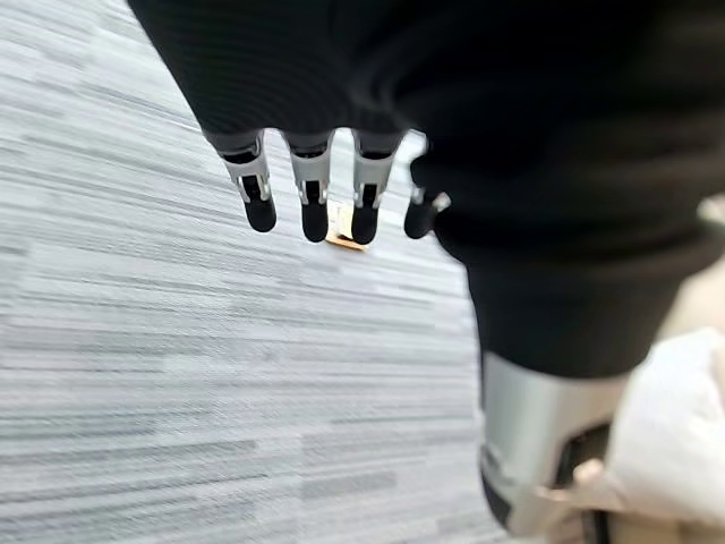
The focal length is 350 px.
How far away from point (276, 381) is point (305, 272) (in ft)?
0.722

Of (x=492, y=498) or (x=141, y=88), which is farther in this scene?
(x=141, y=88)

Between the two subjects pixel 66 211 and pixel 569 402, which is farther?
pixel 66 211

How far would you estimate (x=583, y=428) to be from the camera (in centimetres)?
6.8

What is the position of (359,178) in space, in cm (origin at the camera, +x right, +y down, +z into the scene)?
(-0.5, -5.0, 15.7)

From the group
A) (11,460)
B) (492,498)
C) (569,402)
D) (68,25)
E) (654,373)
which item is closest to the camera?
(569,402)

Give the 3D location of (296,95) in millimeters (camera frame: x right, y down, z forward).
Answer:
(-16, -42, 76)

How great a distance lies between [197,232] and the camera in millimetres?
644

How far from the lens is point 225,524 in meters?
0.545

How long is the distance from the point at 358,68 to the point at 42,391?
639 millimetres

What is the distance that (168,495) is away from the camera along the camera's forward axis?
0.522 meters

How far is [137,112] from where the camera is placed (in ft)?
2.125

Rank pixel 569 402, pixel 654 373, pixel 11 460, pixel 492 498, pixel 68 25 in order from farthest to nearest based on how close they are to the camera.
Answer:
pixel 654 373 → pixel 68 25 → pixel 11 460 → pixel 492 498 → pixel 569 402

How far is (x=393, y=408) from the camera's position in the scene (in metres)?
0.739

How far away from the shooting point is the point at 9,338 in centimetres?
48.3

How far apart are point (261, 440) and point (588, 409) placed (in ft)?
2.049

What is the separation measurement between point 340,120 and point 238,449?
0.614 meters

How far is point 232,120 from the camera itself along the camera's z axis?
9.0 centimetres

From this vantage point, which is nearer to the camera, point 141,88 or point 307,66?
point 307,66

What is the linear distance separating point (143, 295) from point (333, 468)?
0.441m

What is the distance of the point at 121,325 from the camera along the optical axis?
0.550m

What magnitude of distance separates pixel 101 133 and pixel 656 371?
1235mm

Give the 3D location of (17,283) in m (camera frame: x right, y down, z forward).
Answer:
(-0.503, -0.012, 0.504)
